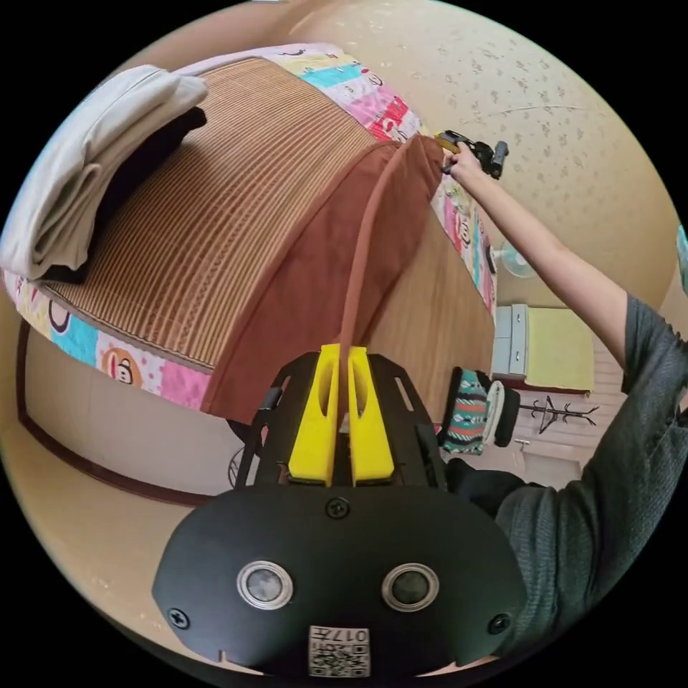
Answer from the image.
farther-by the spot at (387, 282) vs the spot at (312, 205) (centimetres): 21.5
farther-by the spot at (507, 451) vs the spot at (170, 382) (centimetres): 223.4
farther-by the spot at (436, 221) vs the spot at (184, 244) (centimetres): 68.0
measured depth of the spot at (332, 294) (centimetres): 56.4
